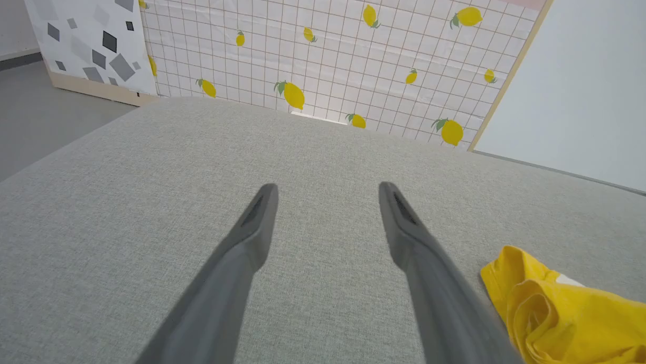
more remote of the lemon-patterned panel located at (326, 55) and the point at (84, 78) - The point at (84, 78)
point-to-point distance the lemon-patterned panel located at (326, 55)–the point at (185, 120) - 61.4 centimetres
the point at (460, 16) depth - 72.1 centimetres
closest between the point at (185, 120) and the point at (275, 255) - The point at (275, 255)
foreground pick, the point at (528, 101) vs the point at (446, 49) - The point at (446, 49)
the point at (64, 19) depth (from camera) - 86.3 centimetres
